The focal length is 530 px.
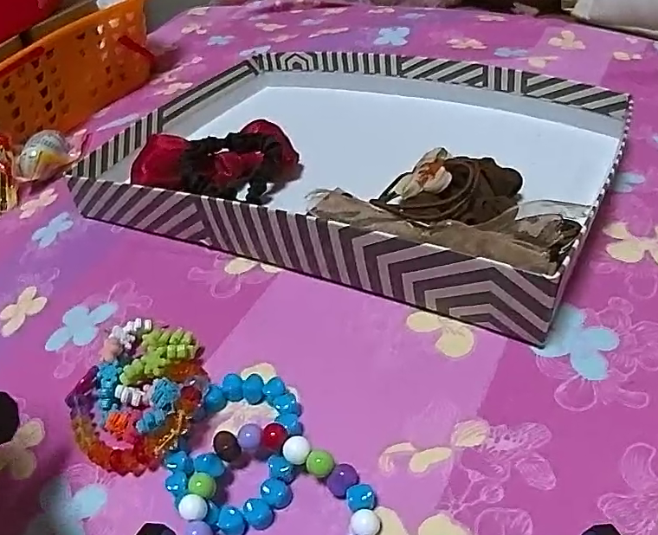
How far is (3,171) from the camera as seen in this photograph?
1.407 feet

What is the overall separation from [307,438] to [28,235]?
30.2 centimetres

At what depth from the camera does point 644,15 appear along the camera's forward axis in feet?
2.368

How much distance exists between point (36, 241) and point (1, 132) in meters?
0.206

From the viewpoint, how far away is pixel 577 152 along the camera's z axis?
32.2 cm

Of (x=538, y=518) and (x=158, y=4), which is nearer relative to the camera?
(x=538, y=518)

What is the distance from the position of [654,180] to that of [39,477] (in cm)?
37.7

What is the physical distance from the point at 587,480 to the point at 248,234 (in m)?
0.187

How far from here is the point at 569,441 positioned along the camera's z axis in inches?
6.56

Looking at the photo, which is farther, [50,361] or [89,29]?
[89,29]

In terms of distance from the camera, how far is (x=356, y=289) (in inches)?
9.72

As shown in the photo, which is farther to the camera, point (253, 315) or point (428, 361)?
point (253, 315)

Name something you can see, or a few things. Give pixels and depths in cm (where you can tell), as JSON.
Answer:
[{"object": "striped box", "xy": [365, 256], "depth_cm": 22.5}, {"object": "large-bead bracelets", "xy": [270, 508]}]

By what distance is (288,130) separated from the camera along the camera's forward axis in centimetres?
39.9

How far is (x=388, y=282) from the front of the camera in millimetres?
229

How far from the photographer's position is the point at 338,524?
0.157m

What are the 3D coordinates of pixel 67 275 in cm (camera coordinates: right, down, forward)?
(-16.3, -0.2, 30.7)

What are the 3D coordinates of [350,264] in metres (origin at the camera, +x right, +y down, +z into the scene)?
(0.009, -0.001, 0.235)
